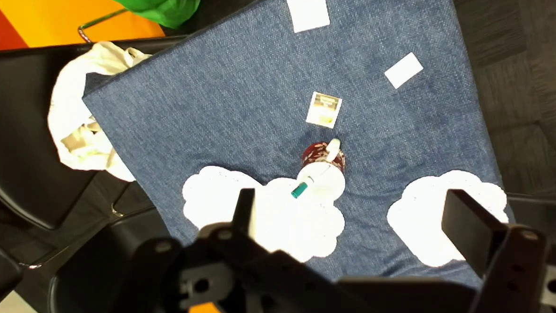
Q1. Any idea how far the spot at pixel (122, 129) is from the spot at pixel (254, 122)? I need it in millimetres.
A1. About 312 mm.

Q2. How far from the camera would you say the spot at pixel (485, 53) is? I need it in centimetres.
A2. 130.6 cm from the camera.

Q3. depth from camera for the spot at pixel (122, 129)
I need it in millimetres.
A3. Looks like 797 mm.

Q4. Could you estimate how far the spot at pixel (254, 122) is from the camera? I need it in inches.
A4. Roughly 28.9 in.

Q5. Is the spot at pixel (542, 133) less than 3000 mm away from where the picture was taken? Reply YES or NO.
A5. YES

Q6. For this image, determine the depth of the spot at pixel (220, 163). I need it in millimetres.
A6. Around 795 mm.

